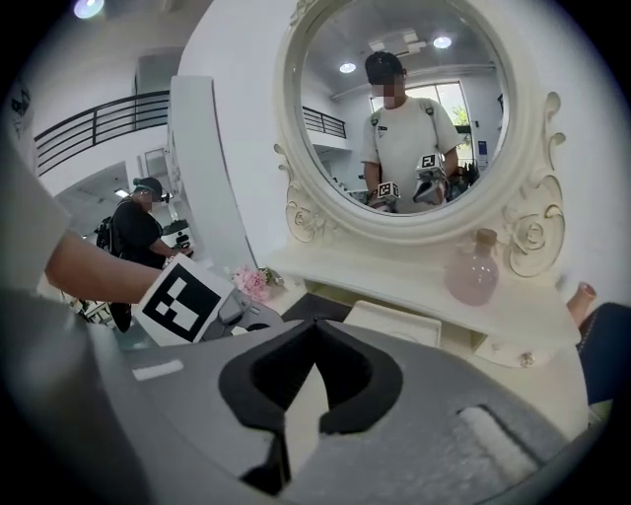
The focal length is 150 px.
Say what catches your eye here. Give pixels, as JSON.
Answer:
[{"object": "oval mirror", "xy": [404, 109]}]

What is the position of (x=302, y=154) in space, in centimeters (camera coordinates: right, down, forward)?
(-3.4, -23.2, 33.5)

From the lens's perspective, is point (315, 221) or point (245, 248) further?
point (245, 248)

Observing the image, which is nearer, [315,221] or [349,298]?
[349,298]

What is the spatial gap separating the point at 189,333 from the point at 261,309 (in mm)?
89

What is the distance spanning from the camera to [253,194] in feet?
2.005

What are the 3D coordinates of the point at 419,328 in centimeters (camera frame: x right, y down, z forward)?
(14.5, 11.4, 16.8)

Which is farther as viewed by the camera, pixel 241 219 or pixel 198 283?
pixel 241 219

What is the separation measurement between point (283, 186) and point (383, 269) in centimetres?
37.1

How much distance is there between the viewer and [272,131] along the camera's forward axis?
0.373 m

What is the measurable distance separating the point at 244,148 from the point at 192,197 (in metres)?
0.383

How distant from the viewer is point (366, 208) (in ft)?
1.046

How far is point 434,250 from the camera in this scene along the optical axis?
240 mm

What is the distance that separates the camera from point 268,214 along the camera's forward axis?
0.585 m

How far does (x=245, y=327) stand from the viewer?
0.148 metres

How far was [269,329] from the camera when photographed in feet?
0.280

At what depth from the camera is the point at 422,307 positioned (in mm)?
187

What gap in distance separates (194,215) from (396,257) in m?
0.895
